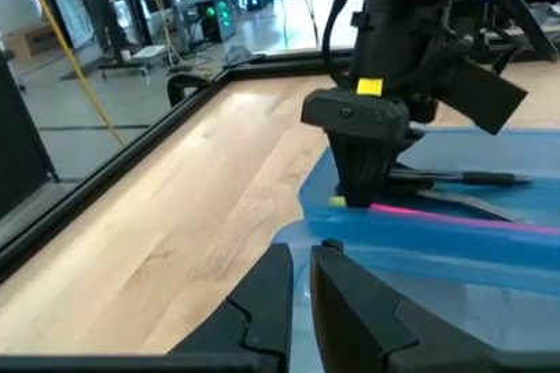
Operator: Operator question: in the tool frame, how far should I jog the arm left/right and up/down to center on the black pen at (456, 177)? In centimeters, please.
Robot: Right: 15.5 cm / down: 6.7 cm
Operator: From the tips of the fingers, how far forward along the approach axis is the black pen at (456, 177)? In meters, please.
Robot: 0.246 m
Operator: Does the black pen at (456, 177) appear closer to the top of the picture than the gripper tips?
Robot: Yes
